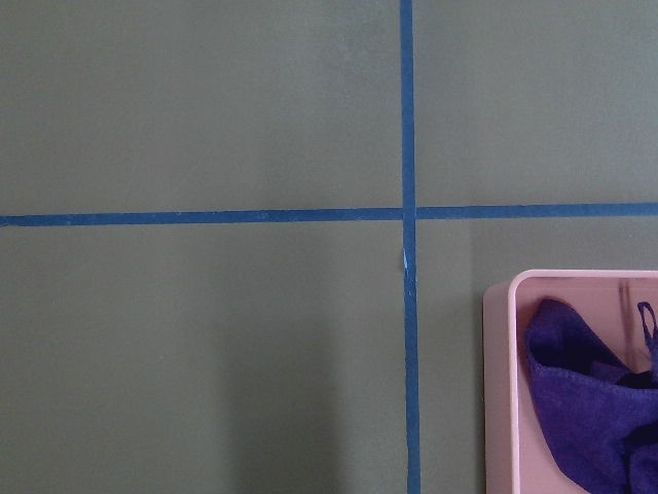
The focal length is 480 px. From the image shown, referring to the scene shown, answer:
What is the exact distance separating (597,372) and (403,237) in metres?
0.173

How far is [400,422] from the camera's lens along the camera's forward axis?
0.377 meters

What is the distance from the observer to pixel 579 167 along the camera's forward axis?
38.0 centimetres

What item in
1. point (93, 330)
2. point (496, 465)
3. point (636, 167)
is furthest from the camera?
point (93, 330)

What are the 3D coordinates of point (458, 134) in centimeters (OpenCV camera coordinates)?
(10.5, -9.1, 38.9)

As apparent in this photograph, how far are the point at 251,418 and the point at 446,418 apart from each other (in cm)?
15.6

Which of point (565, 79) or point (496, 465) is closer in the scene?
point (496, 465)

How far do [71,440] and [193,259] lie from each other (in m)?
0.182

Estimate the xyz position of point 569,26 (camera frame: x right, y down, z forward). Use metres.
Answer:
(0.195, -0.179, 0.388)

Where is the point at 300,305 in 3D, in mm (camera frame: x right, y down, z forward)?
(-24, 49, 390)

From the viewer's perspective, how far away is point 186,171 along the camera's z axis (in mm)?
405

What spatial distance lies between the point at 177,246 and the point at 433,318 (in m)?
0.220

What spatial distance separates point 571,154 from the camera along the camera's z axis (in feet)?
1.249

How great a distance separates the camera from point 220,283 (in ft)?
1.300

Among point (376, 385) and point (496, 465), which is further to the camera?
point (376, 385)

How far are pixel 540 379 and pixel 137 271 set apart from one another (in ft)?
1.067

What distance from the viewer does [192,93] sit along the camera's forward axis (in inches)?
16.12

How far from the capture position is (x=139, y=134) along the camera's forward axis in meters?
0.411

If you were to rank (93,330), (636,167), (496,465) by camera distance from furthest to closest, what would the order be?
(93,330), (636,167), (496,465)

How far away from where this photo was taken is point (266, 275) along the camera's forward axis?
1.292 feet

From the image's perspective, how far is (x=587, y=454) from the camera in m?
0.333

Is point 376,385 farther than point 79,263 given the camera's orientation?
No

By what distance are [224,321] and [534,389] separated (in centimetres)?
24.2
